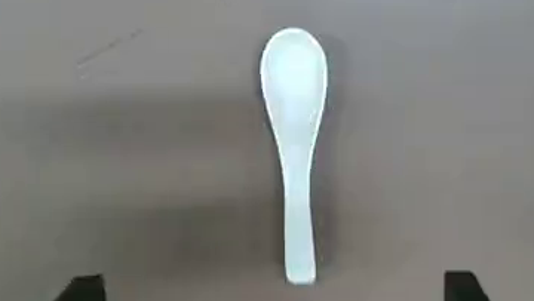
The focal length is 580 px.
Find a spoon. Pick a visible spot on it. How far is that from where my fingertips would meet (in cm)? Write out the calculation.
Where the fingertips would meet: at (280, 277), depth ≈ 15.6 cm
Spoon: at (291, 60), depth ≈ 31.0 cm
Forward = object depth - fingertip depth = 31.0 - 15.6 = 15.4 cm
Right of the fingertips ≈ -0.2 cm
Down from the fingertips ≈ -6.4 cm
Distance = sqrt(forward^2 + right^2 + down^2) = sqrt(15.4^2 + (-0.2)^2 + (-6.4)^2) = 16.7 cm
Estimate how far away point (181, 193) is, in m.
0.331
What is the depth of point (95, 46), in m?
0.326
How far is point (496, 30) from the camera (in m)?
0.323
